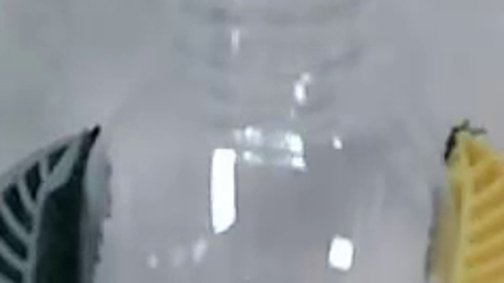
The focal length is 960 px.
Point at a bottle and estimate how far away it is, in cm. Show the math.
Position in the image: (228, 139)
Edges: (106, 216), (431, 227)
Size in pixels = √((431 - 106)² + (227 - 216)²) = 325 px
True size ≈ 4.0 cm
Distance = focal length · true size / size in pixels = 960 · 4.0 / 325 = 11.8 cm
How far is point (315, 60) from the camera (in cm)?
12.6
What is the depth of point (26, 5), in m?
0.126
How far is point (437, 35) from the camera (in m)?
0.124
